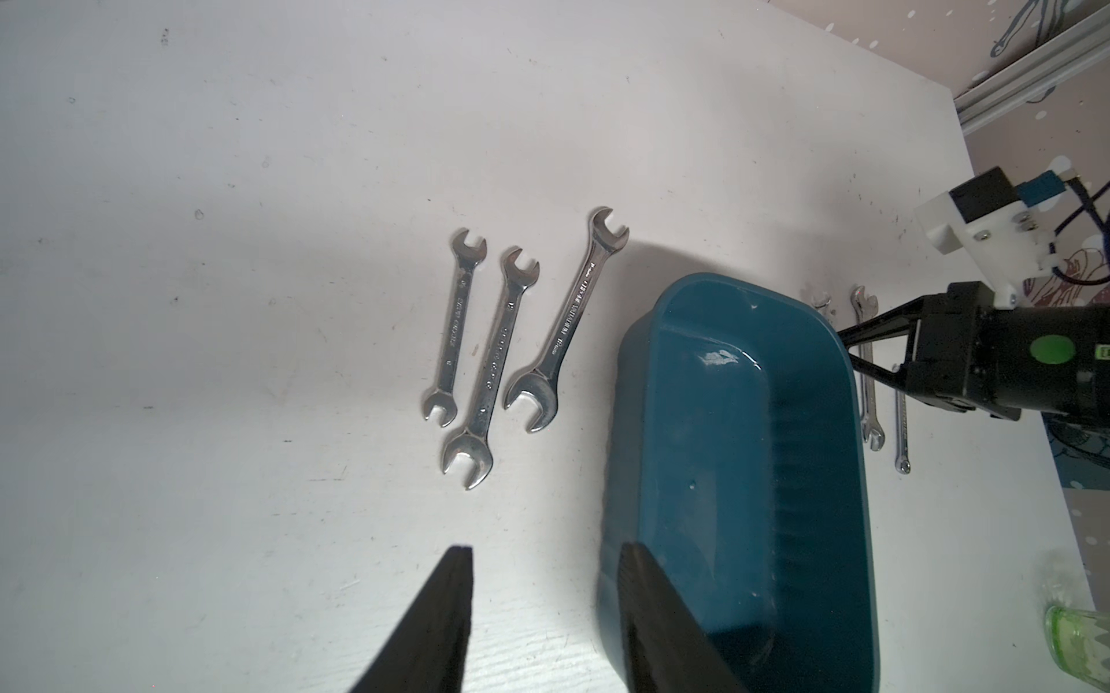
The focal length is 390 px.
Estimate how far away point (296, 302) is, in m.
0.224
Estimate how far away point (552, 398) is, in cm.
26.1
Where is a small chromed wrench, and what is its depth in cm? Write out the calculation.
Pixel: (468, 443)
Edge pixels: (468, 456), (527, 269)
Apparent span = sqrt((527 - 468)^2 + (456 - 269)^2) = 196 px
Real span ≈ 12.3 cm
Distance = focal length * real span / apparent span = 390 * 12.3 / 196 = 24.5 cm
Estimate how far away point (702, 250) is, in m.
0.338
